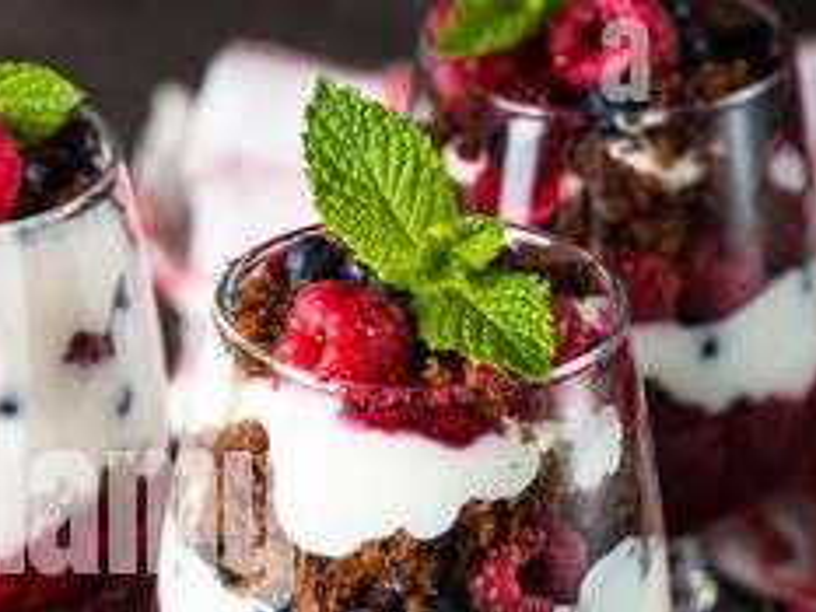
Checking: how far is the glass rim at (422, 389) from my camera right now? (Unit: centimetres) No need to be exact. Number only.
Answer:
50
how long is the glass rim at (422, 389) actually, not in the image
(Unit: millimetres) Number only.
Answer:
60
